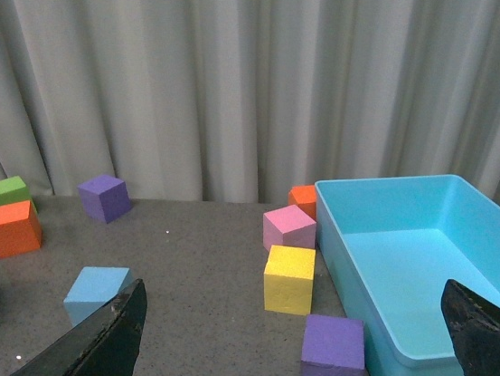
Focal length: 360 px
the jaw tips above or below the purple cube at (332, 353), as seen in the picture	above
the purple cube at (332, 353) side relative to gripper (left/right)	right
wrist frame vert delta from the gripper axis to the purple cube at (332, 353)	down by 22.1cm
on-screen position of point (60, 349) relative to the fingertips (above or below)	below
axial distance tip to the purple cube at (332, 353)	15.1cm
